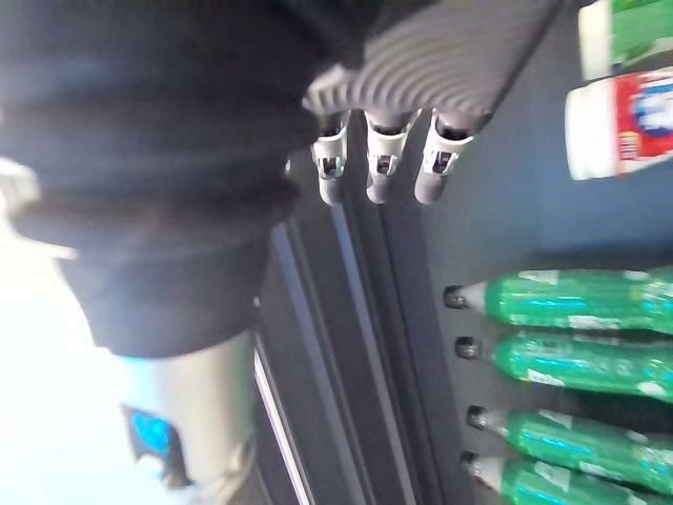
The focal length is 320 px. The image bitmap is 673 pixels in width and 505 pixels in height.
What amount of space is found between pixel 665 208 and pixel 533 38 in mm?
347

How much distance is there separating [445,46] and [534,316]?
11.73 inches

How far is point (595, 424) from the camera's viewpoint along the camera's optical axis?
272 millimetres

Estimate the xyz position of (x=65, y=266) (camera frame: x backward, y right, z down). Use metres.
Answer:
(-0.056, -0.046, 0.000)

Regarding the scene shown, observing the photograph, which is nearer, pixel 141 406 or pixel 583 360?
pixel 141 406

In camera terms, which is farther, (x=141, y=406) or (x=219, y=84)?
(x=141, y=406)

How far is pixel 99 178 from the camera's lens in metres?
0.045

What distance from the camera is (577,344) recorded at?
28.2 cm

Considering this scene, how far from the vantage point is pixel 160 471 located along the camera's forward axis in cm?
7.3

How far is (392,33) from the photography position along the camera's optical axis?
5.8cm

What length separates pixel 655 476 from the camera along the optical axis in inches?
8.93

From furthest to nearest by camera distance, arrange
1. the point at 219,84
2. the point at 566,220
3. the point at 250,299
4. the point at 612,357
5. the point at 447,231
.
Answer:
1. the point at 447,231
2. the point at 566,220
3. the point at 612,357
4. the point at 250,299
5. the point at 219,84

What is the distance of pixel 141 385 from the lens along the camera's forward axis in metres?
0.067

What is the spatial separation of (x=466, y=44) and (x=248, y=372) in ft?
0.276

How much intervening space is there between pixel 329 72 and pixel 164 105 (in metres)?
0.035

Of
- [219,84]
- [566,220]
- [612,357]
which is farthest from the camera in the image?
[566,220]

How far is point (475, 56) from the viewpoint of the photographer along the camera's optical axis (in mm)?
64

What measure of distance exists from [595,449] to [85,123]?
37.4 cm

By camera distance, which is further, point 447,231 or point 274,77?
point 447,231

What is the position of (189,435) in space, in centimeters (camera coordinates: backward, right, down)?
(-7.2, -3.1, 3.8)

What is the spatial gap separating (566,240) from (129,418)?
40.8cm

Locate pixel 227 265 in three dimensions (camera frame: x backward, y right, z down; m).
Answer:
(-0.060, -0.019, 0.000)

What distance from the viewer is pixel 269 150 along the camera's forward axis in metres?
0.054
